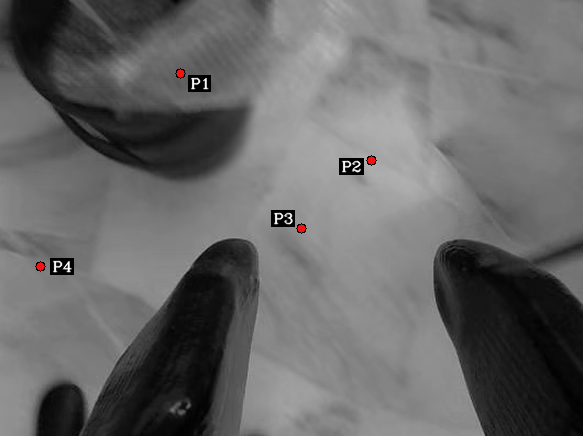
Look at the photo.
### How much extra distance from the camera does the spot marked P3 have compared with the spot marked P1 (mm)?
237 millimetres

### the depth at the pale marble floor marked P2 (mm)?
767 millimetres

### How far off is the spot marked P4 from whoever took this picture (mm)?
674 millimetres

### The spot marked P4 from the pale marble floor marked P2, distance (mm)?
557 millimetres

